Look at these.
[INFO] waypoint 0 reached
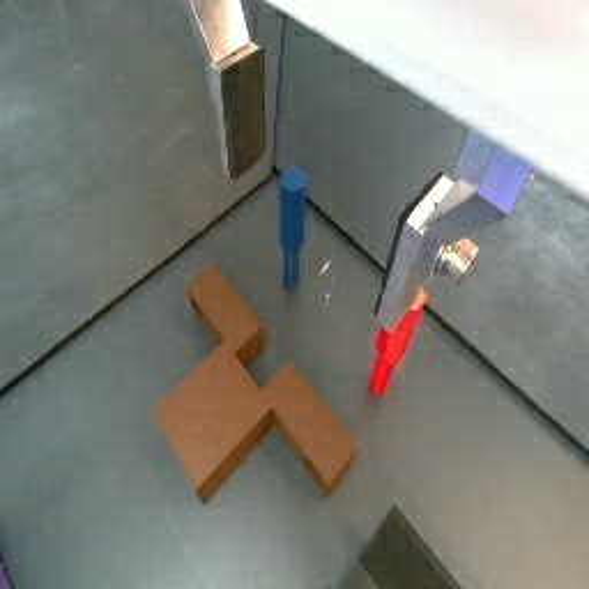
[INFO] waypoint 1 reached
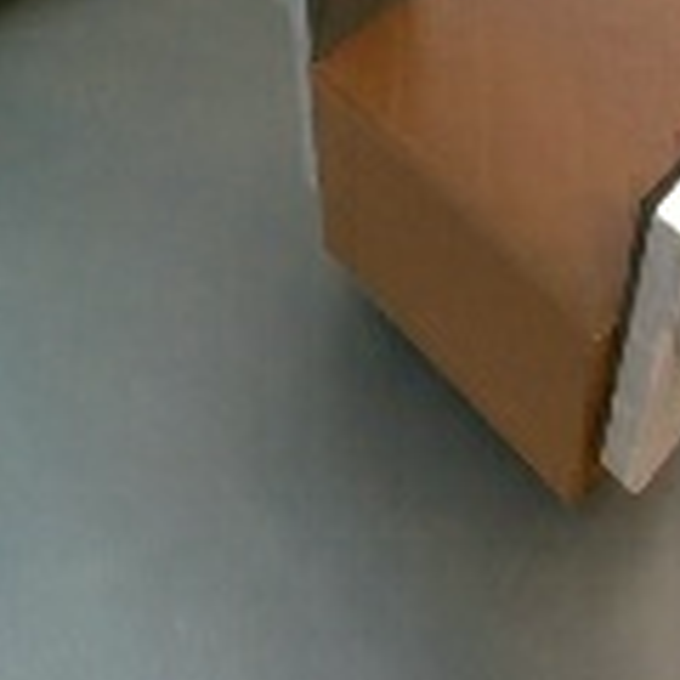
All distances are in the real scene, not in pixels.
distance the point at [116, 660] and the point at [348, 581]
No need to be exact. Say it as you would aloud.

Four centimetres

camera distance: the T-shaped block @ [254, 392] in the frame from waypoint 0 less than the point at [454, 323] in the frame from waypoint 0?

Yep

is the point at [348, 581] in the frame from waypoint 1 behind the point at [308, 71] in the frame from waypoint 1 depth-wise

Nope

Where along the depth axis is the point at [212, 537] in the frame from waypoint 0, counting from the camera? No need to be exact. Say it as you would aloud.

Twenty-six centimetres

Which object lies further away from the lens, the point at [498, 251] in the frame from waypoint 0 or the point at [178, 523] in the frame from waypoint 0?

The point at [498, 251] in the frame from waypoint 0

